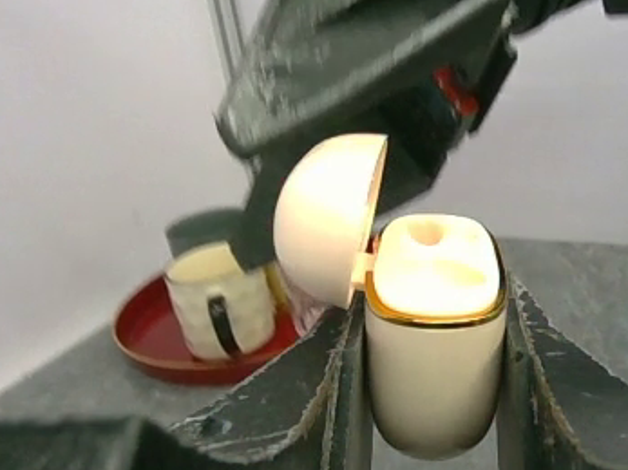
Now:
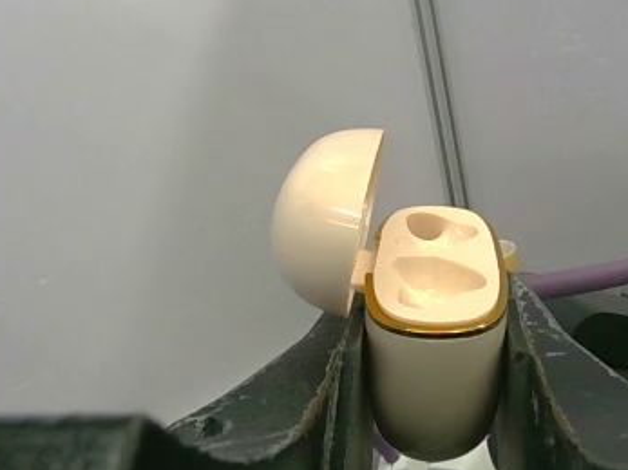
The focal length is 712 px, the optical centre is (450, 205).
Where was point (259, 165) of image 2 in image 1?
[9, 110]
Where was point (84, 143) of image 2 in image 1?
out of view
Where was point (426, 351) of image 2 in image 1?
moved
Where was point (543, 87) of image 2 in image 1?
hidden
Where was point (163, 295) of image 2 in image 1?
out of view
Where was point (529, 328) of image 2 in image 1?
on the gripper
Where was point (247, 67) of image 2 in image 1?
out of view
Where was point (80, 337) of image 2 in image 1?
out of view
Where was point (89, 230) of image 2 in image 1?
out of view
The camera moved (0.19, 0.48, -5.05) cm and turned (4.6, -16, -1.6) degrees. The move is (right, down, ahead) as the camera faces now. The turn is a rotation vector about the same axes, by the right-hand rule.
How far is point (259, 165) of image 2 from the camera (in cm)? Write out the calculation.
In image 1: (9, 110)
Lens distortion: small
Without the rotation = (9, 110) rotated by (-4.6, 16, 1.6) degrees = (253, 167)
Parallax in x = 253 − 259 = -6 px, too small to triangulate
Depth ≈ 84.6 cm
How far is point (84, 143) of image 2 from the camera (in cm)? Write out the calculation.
In image 1: out of view, so can't triangulate
Depth ≈ 69.0 cm
